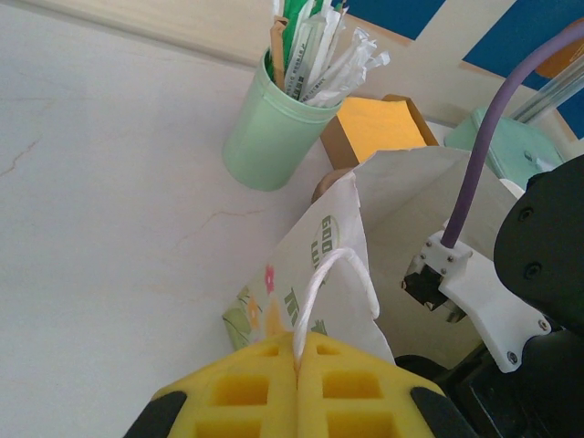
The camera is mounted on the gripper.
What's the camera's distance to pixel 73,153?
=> Around 40.3 centimetres.
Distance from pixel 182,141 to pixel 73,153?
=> Roughly 12.9 centimetres.
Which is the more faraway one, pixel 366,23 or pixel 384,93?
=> Pixel 384,93 lies farther out.
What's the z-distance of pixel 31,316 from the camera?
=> The camera is 31.0 centimetres from pixel 31,316.
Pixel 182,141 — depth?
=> It's about 47.7 centimetres away.
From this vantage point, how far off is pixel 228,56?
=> About 62.5 centimetres.
